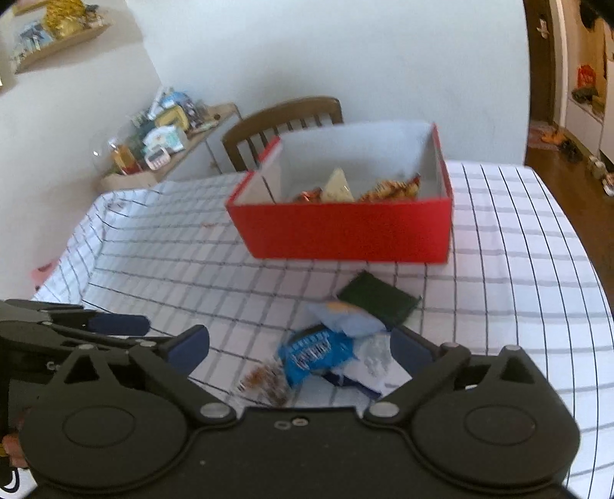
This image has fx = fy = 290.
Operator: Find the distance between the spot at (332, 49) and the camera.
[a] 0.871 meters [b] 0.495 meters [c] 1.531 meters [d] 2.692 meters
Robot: a
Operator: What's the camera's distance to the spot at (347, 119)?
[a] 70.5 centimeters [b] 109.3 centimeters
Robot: b
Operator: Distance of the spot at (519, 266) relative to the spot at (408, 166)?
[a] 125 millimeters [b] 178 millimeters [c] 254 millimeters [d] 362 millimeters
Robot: c
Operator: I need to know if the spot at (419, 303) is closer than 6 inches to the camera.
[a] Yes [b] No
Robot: b
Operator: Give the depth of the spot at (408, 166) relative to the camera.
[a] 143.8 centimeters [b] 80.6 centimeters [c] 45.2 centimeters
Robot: c
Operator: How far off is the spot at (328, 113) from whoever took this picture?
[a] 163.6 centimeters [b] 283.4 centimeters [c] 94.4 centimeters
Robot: c
